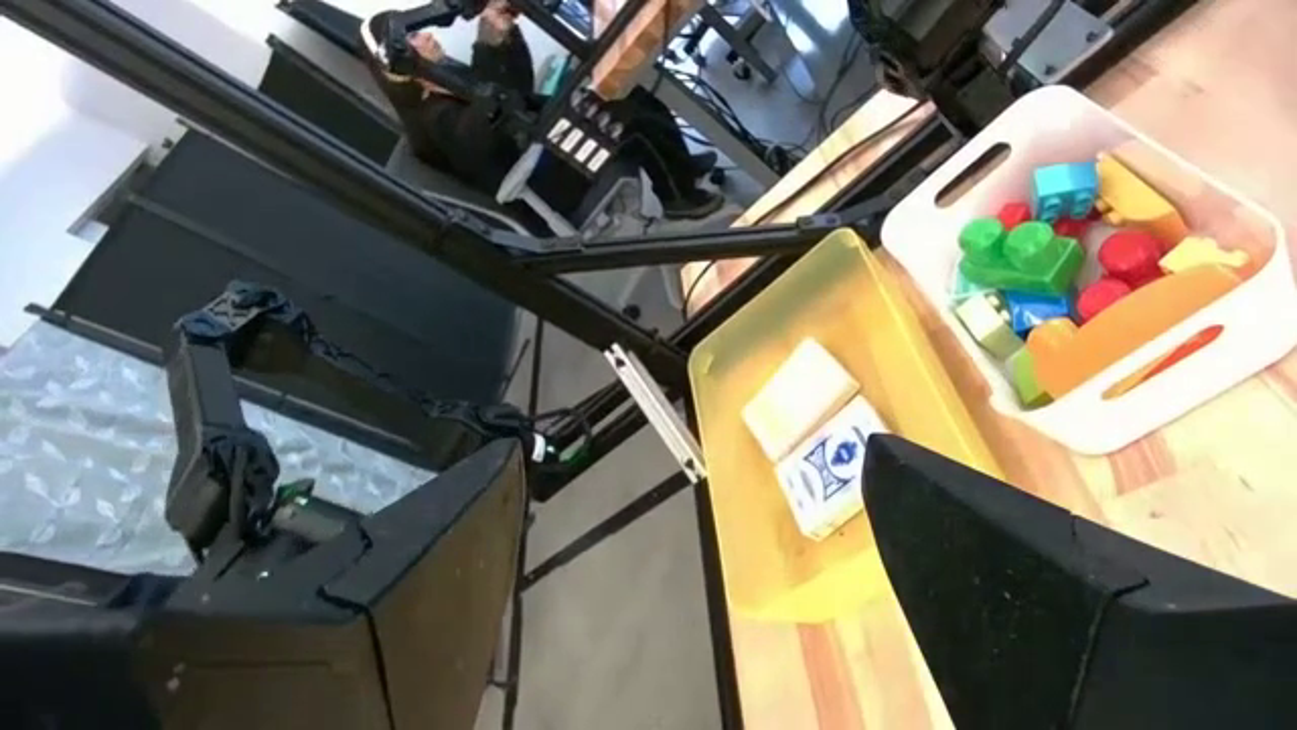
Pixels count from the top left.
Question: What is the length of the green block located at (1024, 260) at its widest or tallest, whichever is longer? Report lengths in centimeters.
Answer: 7.0 centimeters.

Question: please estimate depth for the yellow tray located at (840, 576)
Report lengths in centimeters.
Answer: 39.8 centimeters.

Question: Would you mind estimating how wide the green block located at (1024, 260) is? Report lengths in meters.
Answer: 0.039 meters.

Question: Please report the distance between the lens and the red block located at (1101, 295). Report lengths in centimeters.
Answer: 35.9 centimeters.

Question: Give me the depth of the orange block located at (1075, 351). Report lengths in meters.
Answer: 0.342 meters.

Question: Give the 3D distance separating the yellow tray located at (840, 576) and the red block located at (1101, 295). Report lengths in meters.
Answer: 0.217 meters.

